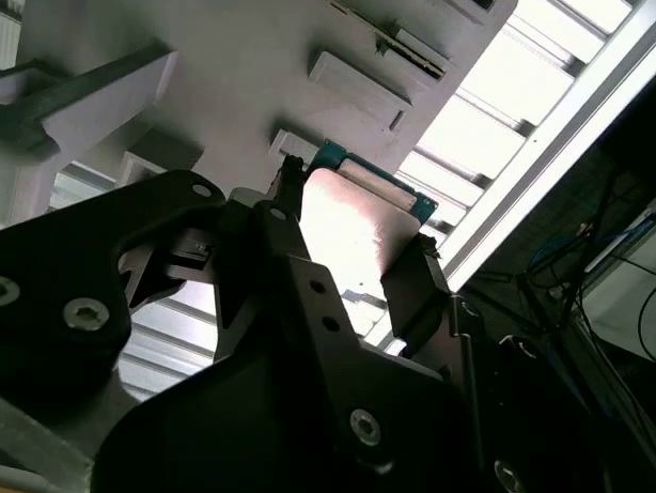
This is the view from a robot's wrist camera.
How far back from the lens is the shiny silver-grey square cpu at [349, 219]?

14.1 centimetres

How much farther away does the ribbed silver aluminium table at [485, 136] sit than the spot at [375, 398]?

18.9 centimetres

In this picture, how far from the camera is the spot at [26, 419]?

5.5 centimetres

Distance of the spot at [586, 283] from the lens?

119.9 centimetres

